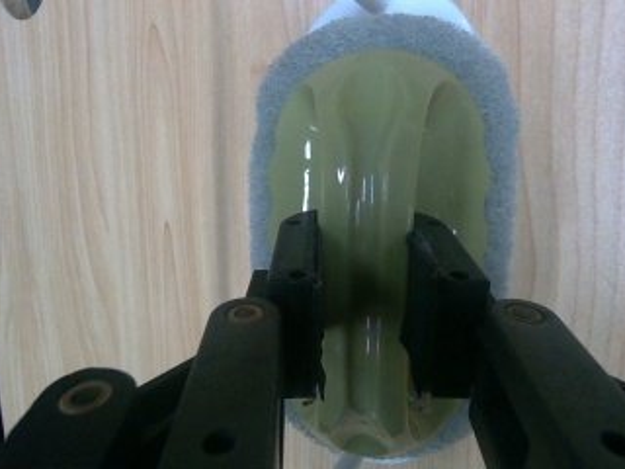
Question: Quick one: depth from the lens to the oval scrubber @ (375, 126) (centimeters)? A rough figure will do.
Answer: 9

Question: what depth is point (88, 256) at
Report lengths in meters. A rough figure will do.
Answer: 0.26

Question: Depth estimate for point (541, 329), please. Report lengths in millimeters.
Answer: 68

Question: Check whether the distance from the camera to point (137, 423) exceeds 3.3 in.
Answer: No.

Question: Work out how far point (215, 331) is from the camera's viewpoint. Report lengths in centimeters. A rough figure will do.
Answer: 7

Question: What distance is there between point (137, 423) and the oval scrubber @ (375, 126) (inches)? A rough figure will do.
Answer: 3

